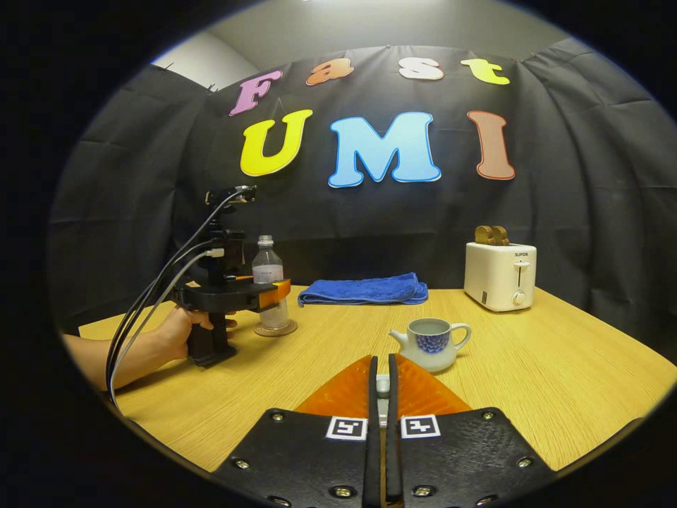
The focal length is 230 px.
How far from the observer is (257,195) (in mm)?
761

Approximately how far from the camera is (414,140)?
606mm

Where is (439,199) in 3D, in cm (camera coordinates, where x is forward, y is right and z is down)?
(60.4, 29.6, -19.0)

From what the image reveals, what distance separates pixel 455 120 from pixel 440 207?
37.6cm

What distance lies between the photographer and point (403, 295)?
530mm

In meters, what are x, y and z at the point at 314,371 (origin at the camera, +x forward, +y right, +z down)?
(0.267, -0.039, 0.179)

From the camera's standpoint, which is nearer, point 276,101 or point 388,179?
point 388,179

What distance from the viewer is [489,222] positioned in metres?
0.568

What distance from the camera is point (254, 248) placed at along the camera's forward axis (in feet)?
2.633

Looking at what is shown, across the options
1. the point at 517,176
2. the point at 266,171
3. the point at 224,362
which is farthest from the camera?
the point at 266,171

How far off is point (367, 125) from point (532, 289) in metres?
0.737

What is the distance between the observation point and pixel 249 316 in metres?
0.492

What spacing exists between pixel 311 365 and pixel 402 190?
1.897ft

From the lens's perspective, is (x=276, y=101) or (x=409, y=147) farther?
(x=276, y=101)

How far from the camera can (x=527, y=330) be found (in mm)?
273

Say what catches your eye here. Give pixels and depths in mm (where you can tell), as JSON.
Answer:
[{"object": "water bottle", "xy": [269, 276]}, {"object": "towel", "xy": [365, 289], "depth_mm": 591}, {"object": "teapot", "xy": [432, 342], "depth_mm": 229}, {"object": "table", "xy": [563, 367]}]

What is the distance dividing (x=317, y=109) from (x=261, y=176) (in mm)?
361

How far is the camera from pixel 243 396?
0.661 ft
